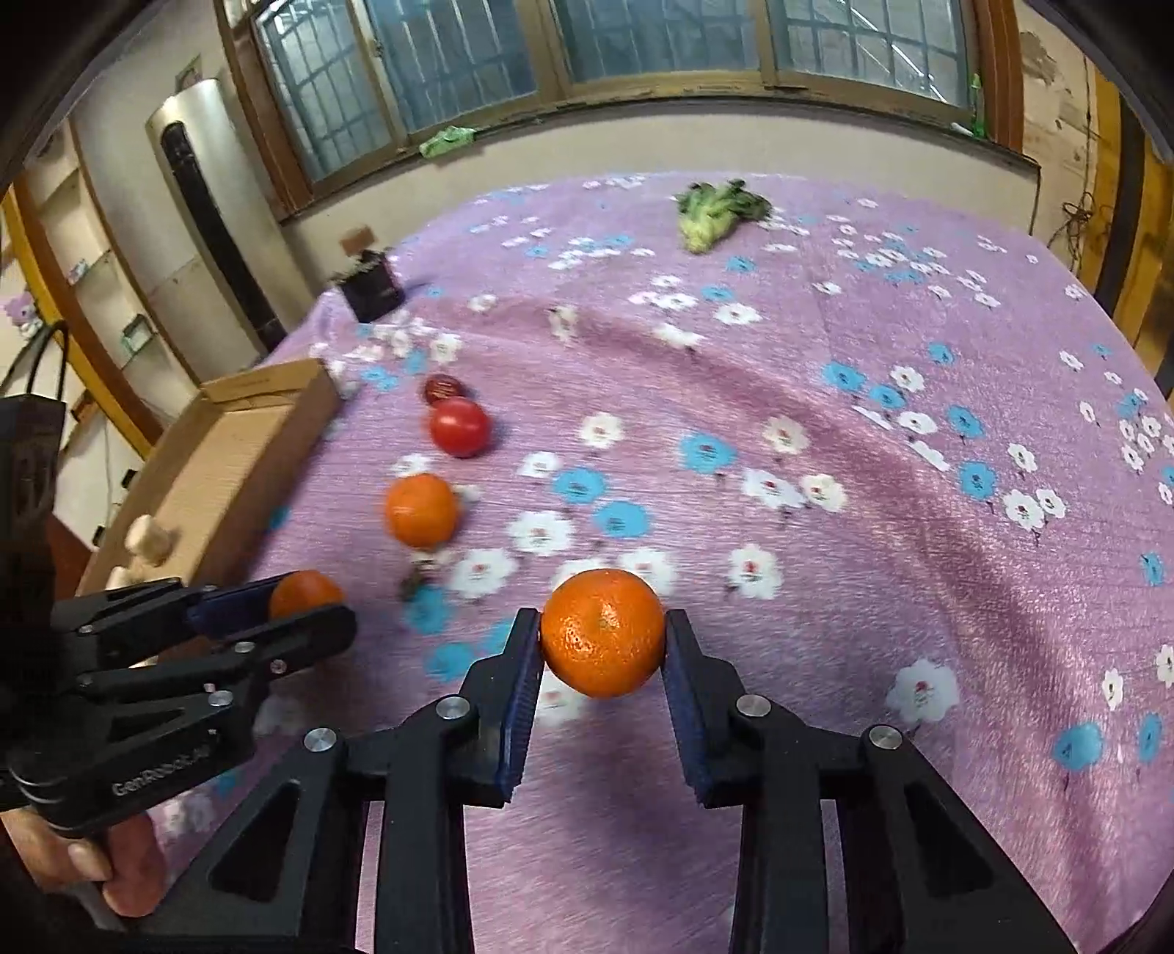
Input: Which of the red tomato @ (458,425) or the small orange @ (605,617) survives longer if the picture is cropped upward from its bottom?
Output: the red tomato
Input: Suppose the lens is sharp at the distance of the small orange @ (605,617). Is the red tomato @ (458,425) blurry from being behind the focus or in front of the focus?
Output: behind the focus
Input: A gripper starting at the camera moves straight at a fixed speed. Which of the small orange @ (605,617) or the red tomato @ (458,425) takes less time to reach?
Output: the small orange
